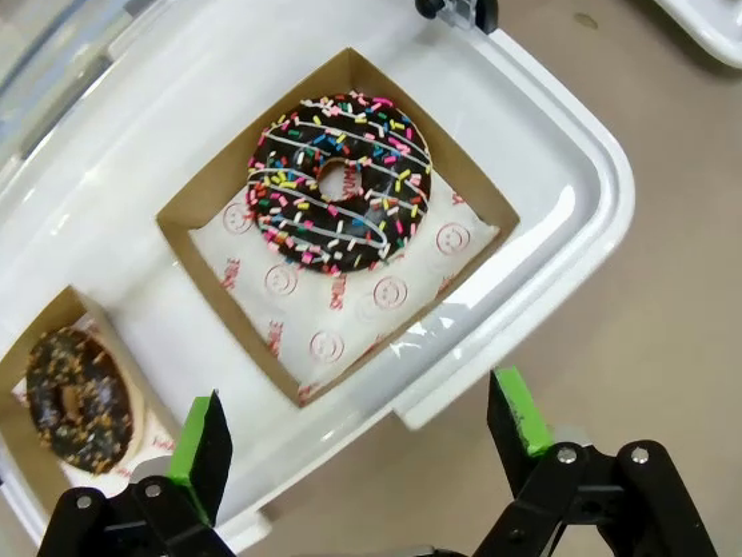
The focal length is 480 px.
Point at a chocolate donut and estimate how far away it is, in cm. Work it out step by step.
Pixel: (346, 235)
Endpoints: (264, 233), (417, 131)
Size in pixels = sqrt((417 - 264)**2 + (233 - 131)**2) = 184 px
True size ~ 8.9 cm
Depth = focal length * true size / size in pixels = 480 * 8.9 / 184 = 23.2 cm
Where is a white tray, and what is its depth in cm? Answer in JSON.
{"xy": [239, 32], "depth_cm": 29.0}
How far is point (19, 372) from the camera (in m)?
0.276
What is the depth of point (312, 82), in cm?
24.2
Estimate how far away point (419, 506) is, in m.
0.242
